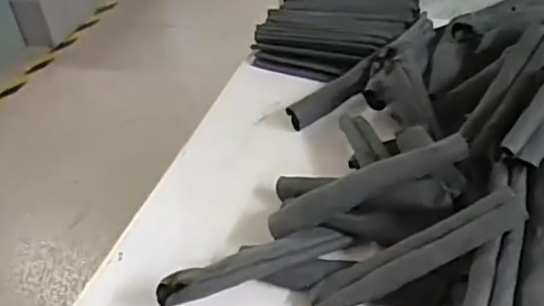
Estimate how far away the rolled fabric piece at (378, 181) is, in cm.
55.1
